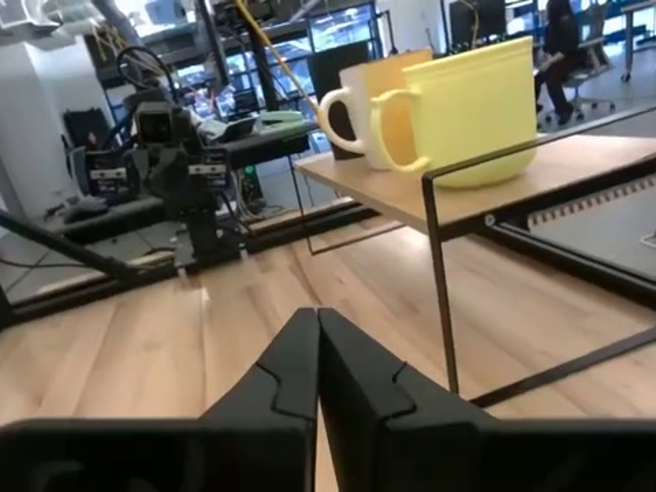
Grasp planning: width of the mug @ [469, 93] (centimeters)? Tell me briefly.

Edge to edge, the mug @ [469, 93] spans 6.9 centimetres.

Next: overall length of the mug @ [469, 93]. Answer in centimeters. Tell me briefly.

A ruler laid along the mug @ [469, 93] would read about 11.1 centimetres.

Could you estimate how far the pale handle @ [399, 93] is from the camera (centimeters)? Tell me briefly.

The depth of the pale handle @ [399, 93] is 31.3 centimetres.

